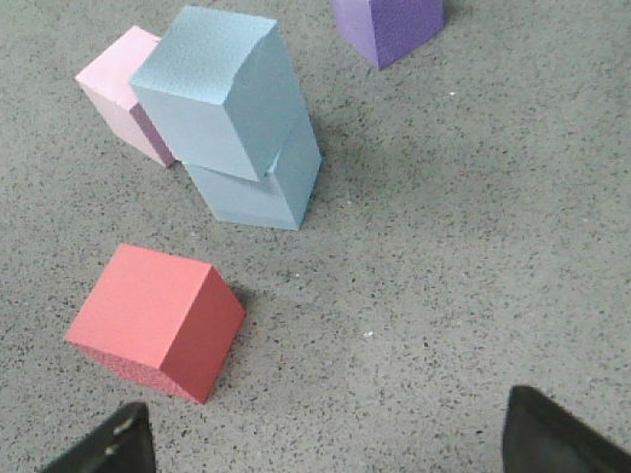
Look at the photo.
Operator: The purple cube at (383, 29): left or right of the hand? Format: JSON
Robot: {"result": "right"}
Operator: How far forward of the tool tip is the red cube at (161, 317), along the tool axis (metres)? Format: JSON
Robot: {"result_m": 0.182}
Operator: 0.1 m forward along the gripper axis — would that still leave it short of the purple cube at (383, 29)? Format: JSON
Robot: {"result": true}
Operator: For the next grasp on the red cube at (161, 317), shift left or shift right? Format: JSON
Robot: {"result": "left"}
